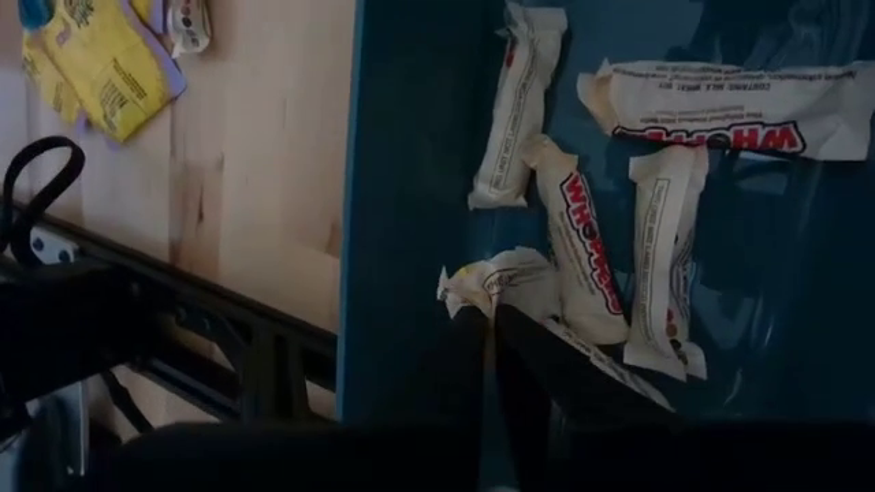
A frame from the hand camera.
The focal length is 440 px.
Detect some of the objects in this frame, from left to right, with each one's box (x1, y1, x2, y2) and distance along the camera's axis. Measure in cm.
yellow candy wrapper: [22, 31, 85, 124]; 28.7 cm
yellow candy wrapper: [38, 0, 186, 142]; 25.4 cm
blue plastic tray: [339, 0, 875, 422]; 14.5 cm

